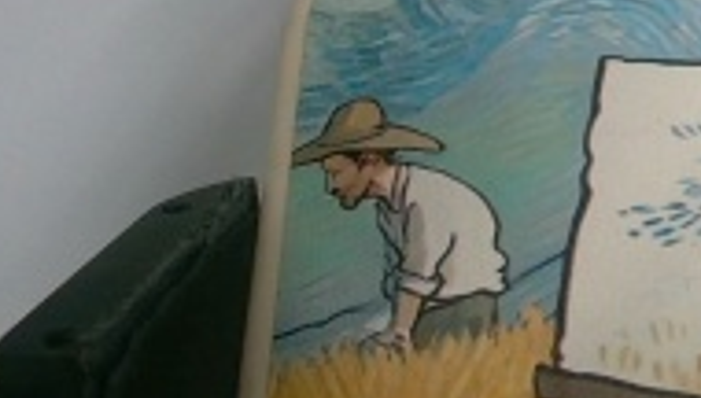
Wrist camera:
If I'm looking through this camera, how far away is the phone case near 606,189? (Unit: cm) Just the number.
7.5
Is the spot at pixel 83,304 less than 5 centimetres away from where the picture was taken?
No
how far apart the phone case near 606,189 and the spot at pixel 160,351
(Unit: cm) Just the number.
4.3
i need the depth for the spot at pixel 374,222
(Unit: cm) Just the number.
8.0
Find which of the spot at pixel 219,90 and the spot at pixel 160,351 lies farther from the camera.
spot at pixel 219,90
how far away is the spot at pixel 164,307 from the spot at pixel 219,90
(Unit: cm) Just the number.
12.1
